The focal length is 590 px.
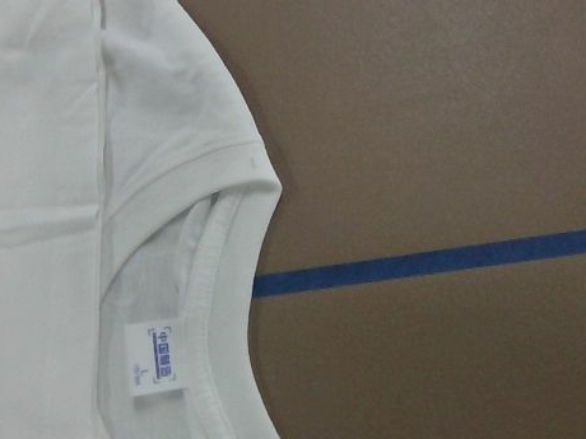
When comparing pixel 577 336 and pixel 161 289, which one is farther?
pixel 161 289

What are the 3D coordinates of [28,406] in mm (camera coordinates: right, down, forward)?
(-115, 82, 269)

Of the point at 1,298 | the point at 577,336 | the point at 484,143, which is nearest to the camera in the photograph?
the point at 577,336

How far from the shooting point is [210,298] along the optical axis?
266mm

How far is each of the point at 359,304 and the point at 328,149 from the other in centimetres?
7.4

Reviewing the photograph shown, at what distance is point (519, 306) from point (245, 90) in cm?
16.2

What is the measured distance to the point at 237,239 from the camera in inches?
10.62

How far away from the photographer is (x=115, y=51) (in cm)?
30.9

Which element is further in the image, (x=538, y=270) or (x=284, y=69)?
(x=284, y=69)

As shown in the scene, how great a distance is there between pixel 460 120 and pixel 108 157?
0.559 feet

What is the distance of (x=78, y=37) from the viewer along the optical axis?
315 mm

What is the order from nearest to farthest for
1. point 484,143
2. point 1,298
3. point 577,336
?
point 577,336, point 484,143, point 1,298

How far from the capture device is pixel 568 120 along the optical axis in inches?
10.17

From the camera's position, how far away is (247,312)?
10.33 inches

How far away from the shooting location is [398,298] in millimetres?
254

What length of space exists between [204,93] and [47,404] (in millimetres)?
158

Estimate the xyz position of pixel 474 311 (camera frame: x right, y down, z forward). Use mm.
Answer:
(77, 39, 247)

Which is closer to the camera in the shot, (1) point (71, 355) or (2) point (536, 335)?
(2) point (536, 335)

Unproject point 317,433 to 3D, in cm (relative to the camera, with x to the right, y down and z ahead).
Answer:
(1.0, 8.9, 24.7)

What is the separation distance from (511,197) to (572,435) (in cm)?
10.0

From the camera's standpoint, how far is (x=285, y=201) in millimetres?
274

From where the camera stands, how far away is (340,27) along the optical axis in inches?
11.41

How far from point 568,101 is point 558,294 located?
8.9 cm
